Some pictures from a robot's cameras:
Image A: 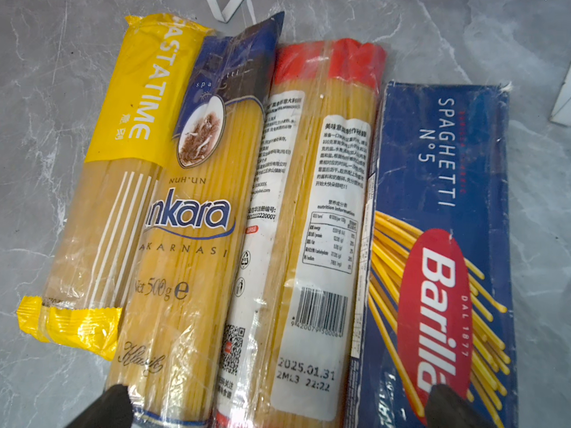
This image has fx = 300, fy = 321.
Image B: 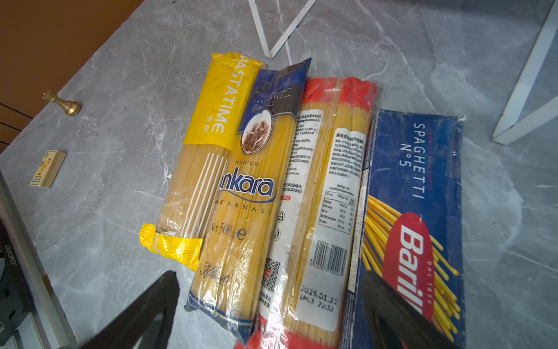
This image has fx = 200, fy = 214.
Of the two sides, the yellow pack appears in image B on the left.
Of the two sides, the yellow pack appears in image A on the left.
